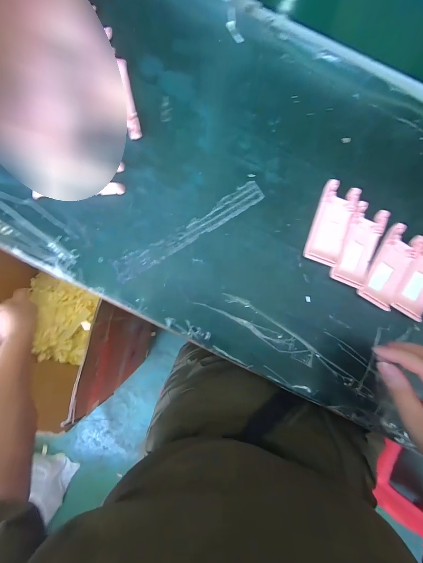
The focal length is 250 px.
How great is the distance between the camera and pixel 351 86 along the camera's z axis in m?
0.32

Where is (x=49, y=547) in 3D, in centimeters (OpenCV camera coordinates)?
(-10.0, 16.5, 15.1)

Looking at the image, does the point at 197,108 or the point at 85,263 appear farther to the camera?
the point at 197,108

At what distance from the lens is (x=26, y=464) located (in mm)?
298

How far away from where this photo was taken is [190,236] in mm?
300

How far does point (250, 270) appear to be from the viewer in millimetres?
299

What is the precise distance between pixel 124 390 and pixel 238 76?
1042mm

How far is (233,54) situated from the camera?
1.058ft

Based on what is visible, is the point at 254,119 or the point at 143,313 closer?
the point at 143,313

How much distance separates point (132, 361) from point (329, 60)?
2.729 feet

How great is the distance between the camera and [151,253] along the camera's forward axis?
0.967 feet

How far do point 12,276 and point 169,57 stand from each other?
76.8 centimetres

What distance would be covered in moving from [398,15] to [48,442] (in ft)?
5.51

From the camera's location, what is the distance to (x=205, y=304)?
0.29 meters

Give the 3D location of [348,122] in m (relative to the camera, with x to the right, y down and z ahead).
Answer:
(0.181, -0.210, 0.323)

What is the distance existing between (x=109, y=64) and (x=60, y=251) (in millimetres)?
241

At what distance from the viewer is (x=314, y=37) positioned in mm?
331

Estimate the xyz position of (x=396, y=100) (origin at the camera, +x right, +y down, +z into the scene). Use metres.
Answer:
(0.238, -0.233, 0.315)

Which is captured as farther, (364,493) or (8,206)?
(364,493)

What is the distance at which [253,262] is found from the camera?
299 mm

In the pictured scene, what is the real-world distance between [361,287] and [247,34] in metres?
0.35
